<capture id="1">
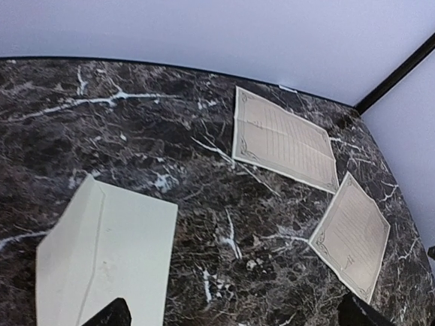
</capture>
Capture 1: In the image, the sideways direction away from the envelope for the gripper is right.
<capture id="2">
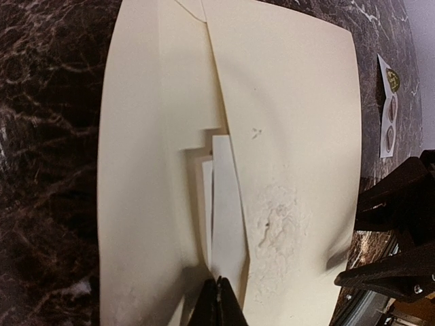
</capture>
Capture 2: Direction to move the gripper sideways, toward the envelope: right.
